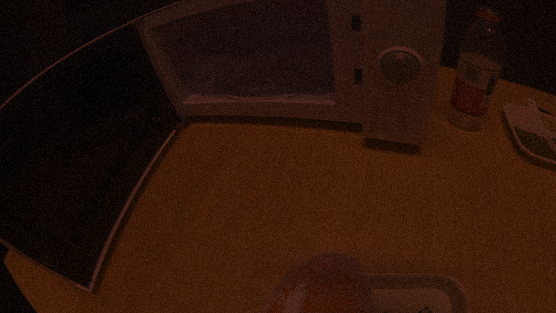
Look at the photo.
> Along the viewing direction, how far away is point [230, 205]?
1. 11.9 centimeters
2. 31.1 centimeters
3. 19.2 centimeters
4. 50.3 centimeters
2. 31.1 centimeters
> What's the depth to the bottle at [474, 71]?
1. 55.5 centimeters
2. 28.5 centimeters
2. 28.5 centimeters
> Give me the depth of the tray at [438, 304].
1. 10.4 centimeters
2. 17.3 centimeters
2. 17.3 centimeters
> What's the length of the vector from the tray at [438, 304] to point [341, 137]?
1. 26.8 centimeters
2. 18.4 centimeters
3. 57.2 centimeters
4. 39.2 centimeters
1. 26.8 centimeters
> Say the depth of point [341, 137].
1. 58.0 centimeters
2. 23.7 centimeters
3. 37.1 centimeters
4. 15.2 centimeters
3. 37.1 centimeters
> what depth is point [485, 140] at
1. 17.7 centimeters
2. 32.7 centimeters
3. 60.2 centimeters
2. 32.7 centimeters
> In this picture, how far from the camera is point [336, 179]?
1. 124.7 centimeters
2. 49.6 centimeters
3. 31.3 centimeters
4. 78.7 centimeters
3. 31.3 centimeters
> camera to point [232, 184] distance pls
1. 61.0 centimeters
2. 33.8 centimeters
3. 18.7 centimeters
2. 33.8 centimeters
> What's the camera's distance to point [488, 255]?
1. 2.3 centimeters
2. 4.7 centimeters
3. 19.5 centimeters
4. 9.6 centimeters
3. 19.5 centimeters
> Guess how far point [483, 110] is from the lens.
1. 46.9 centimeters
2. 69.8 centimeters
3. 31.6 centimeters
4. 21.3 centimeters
3. 31.6 centimeters
